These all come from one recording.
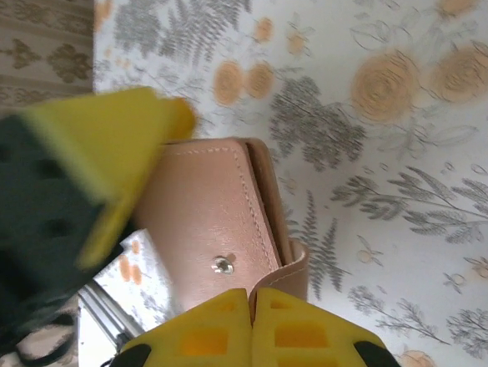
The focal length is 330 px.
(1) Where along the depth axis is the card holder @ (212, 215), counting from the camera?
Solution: 12.1 cm
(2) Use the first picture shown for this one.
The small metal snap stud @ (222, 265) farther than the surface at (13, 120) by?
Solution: 3.5 cm
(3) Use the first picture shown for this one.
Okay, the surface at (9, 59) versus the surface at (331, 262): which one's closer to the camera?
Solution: The surface at (331, 262)
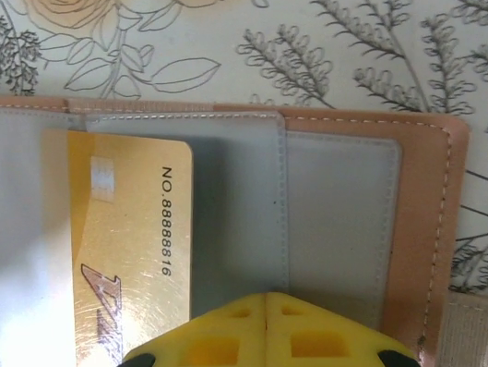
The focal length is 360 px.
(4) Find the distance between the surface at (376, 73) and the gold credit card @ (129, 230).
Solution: 7.8 cm
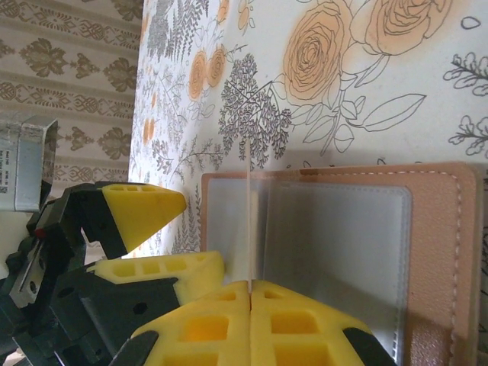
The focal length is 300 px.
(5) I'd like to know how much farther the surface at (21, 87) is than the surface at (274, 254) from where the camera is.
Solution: 40.8 cm
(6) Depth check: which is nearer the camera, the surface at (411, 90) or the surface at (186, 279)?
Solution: The surface at (411, 90)
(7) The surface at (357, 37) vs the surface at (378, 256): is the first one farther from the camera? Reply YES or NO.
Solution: YES
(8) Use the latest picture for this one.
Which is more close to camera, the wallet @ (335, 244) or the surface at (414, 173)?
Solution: The surface at (414, 173)
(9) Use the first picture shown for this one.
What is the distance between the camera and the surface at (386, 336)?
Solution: 19.7 cm
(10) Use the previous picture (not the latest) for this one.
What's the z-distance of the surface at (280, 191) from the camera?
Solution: 9.4 cm
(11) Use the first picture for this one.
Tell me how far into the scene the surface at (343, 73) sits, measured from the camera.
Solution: 21.0 cm
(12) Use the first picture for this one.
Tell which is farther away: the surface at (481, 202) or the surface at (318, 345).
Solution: The surface at (481, 202)
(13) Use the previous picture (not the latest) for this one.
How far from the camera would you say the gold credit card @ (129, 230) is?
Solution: 10.5 cm
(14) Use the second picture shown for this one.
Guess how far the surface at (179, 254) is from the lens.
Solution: 9.8 cm
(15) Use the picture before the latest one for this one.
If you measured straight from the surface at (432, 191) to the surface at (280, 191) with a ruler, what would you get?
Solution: 3.6 cm
